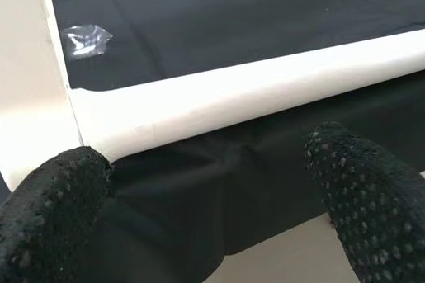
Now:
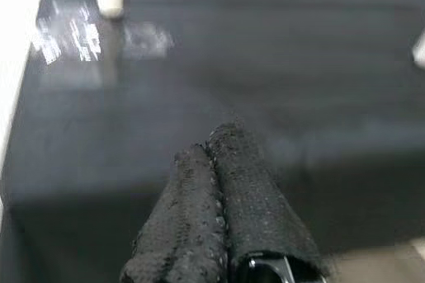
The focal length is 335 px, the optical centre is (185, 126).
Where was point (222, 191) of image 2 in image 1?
on the gripper
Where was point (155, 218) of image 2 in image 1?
on the gripper
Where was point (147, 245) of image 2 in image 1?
on the gripper
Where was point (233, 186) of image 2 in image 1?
on the gripper
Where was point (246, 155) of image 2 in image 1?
on the gripper
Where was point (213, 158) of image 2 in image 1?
on the gripper
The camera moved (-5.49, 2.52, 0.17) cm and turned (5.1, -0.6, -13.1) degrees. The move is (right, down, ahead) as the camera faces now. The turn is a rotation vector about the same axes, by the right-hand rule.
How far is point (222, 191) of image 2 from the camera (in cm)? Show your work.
In image 1: it moves with the camera, so can't triangulate
Estimated depth ~ 7.0 cm
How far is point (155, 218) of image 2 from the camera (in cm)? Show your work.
In image 1: it moves with the camera, so can't triangulate
Estimated depth ~ 6.6 cm
